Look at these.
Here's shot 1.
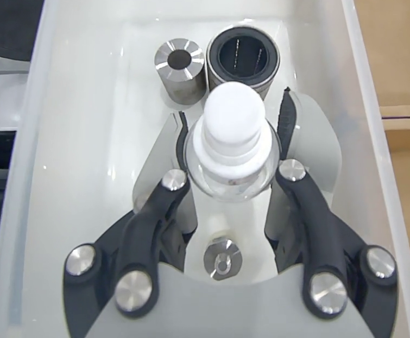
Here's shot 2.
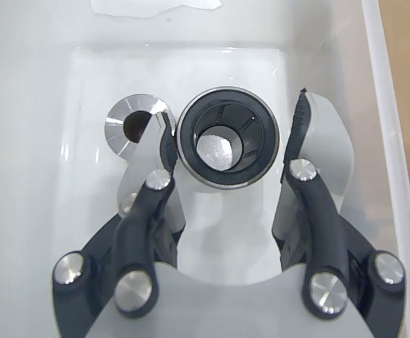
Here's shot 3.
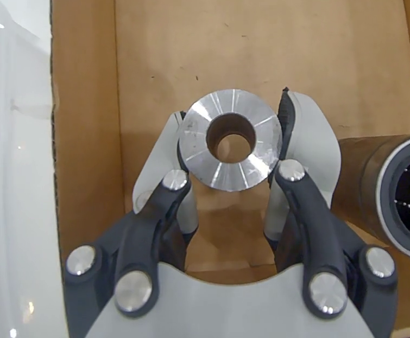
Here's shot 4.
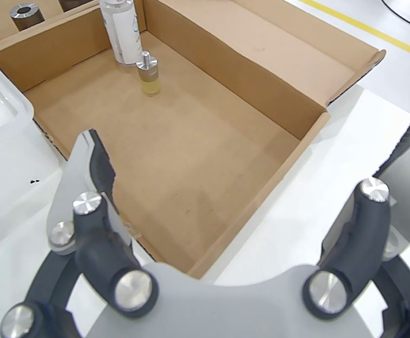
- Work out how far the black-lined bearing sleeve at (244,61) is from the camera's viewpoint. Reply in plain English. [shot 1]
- The depth of the black-lined bearing sleeve at (244,61) is 18.9 centimetres.
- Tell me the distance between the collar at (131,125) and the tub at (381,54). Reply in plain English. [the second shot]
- Measured point to point, the collar at (131,125) and the tub at (381,54) are 13.5 centimetres apart.
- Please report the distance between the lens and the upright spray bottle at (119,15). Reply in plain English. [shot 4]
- The upright spray bottle at (119,15) appears at a camera distance of 30.2 centimetres.
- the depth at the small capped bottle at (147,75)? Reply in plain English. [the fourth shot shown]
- The camera is separated from the small capped bottle at (147,75) by 32.6 centimetres.
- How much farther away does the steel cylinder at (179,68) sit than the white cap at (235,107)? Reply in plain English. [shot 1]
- Relative to the camera, the steel cylinder at (179,68) is deeper than the white cap at (235,107) by 11.4 centimetres.
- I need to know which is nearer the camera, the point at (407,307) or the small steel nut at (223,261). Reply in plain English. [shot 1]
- Checking the point at (407,307) against the small steel nut at (223,261), the one with less depth is the point at (407,307).
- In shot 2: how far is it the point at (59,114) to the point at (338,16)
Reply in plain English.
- The point at (338,16) lies at a distance from the point at (59,114) of about 20.0 centimetres.
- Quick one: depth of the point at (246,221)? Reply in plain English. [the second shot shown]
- The point at (246,221) appears at a camera distance of 20.0 centimetres.
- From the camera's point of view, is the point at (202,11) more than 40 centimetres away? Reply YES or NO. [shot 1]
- NO
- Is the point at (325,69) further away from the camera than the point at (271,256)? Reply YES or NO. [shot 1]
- NO
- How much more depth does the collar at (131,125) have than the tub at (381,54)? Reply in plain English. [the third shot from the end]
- Behind the tub at (381,54), at a greater camera distance, sits the collar at (131,125), by 4.8 centimetres.
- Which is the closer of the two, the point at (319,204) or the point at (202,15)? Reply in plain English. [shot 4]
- Between the point at (202,15) and the point at (319,204), the nearer to the camera turns out to be the point at (319,204).
